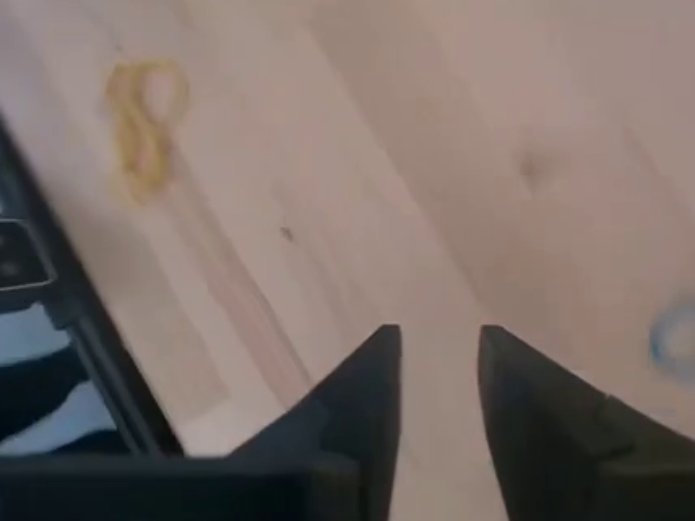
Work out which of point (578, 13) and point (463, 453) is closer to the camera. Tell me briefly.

Point (578, 13), I think.

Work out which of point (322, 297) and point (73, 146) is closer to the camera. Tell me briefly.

Point (322, 297), I think.

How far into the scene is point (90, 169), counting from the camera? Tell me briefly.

I'd say 31.0 cm.

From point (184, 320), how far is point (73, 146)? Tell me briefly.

12.0 cm or so.

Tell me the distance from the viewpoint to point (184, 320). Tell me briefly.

Somewhere near 29.7 cm.

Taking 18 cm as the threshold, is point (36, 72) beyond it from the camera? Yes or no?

Yes.

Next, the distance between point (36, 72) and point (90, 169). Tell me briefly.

Approximately 6.7 cm.

